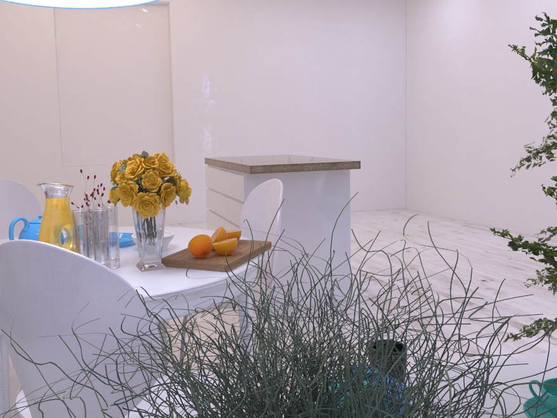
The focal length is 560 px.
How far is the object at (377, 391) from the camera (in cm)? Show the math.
Endpoints: (353, 377), (404, 377)
Real size ~ 7.3 cm
Size in the image = 404 - 353 = 51 px
Depth = focal length * real size / size in the image = 560 * 7.3 / 51 = 80.2 cm
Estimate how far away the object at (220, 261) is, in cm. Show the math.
Endpoints: (162, 263), (271, 246)
Real size ~ 35.3 cm
Size in the image = sqrt((271 - 162)**2 + (263 - 246)**2) = 110 px
Depth = focal length * real size / size in the image = 560 * 35.3 / 110 = 179.7 cm
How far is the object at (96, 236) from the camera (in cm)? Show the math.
Endpoints: (108, 204), (109, 267)
Real size ~ 18.5 cm
Size in the image = sqrt((109 - 108)**2 + (267 - 204)**2) = 63 px
Depth = focal length * real size / size in the image = 560 * 18.5 / 63 = 164.4 cm
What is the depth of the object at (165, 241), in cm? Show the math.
Endpoints: (132, 239), (174, 236)
Real size ~ 14.4 cm
Size in the image = sqrt((174 - 132)**2 + (239 - 236)**2) = 42 px
Depth = focal length * real size / size in the image = 560 * 14.4 / 42 = 192.0 cm
